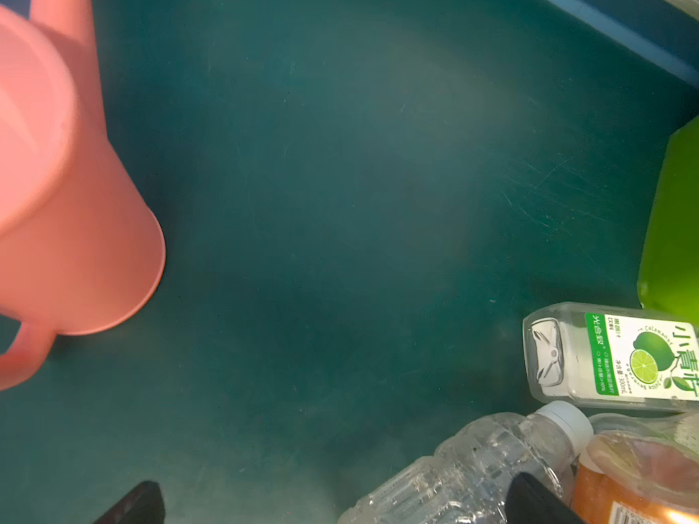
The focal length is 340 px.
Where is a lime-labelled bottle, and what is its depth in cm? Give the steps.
Location: (609, 357)
Endpoints: (634, 409), (640, 309)
Apparent size = √((640 - 634)² + (409 - 309)²) = 100 px
Actual size ≈ 6.6 cm
Distance = focal length · actual size / apparent size = 340 · 6.6 / 100 = 22.4 cm
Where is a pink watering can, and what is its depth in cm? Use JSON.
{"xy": [2, 216], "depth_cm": 10.4}
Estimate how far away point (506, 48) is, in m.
0.333
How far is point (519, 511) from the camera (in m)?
0.086
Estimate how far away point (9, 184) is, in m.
0.107
